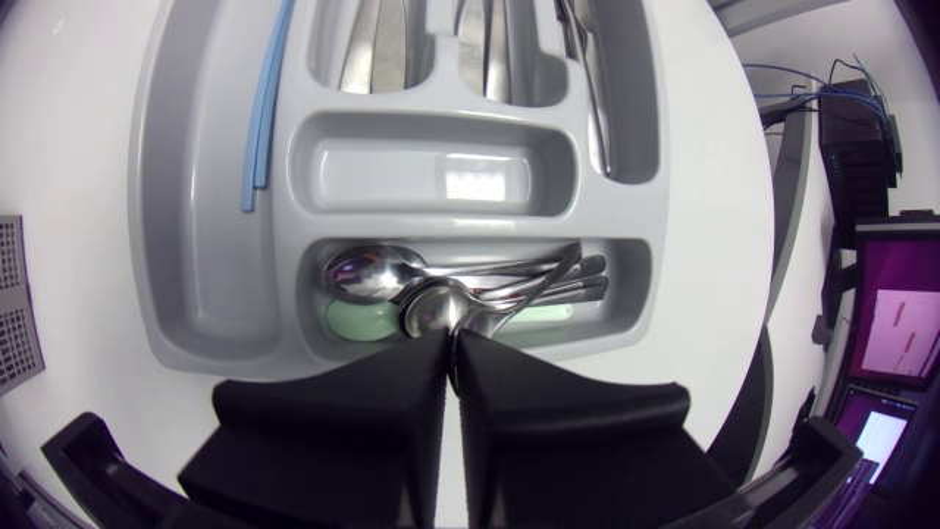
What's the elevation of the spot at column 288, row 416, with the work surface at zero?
13.4 centimeters
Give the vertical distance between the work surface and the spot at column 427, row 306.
2.5 centimeters
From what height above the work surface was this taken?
17.5 centimeters
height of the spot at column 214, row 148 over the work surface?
0.0 centimeters
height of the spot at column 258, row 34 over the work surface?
0.0 centimeters
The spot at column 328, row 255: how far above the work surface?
2.7 centimeters
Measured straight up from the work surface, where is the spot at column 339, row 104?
4.5 centimeters
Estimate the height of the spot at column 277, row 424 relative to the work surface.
13.3 centimeters
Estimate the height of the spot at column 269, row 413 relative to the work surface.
13.3 centimeters
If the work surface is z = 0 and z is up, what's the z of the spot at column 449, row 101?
4.5 centimeters
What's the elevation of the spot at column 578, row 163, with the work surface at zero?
4.3 centimeters
